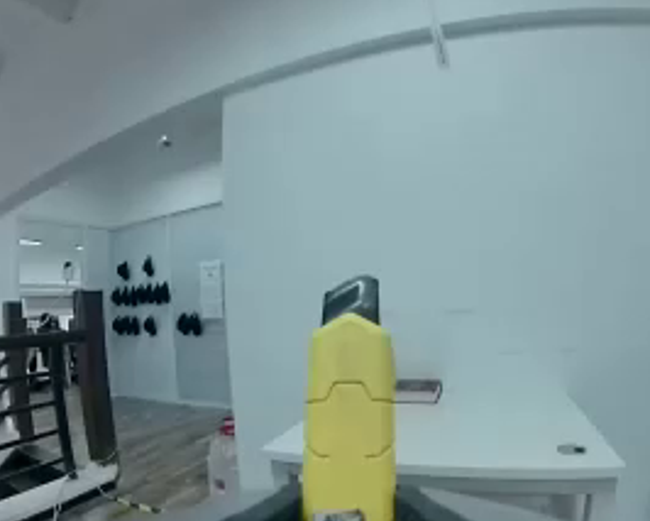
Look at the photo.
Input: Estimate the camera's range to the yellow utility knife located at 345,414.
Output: Its depth is about 0.103 m.
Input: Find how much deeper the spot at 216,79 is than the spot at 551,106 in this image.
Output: I'd say 0.590 m.
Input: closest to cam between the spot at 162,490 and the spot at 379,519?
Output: That would be the spot at 379,519.
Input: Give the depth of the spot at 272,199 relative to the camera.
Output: Its depth is about 1.626 m.
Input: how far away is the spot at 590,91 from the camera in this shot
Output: The camera is 1.137 m from the spot at 590,91.
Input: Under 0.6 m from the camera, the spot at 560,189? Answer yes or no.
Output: No
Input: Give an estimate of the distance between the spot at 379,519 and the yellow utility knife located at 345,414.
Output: About 0.033 m apart.
